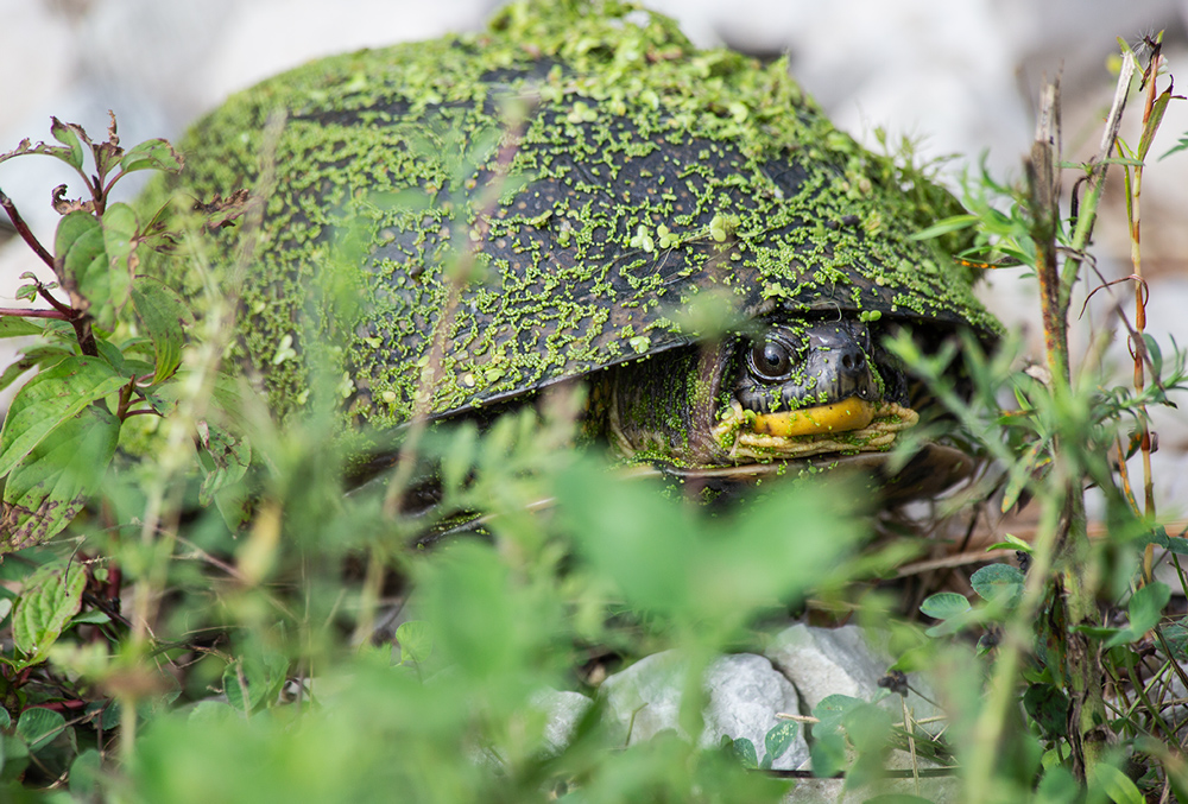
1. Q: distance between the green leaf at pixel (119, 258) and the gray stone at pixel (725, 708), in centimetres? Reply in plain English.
15.7 centimeters or so.
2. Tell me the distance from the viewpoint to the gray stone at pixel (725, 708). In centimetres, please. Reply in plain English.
Looks like 23.2 centimeters.
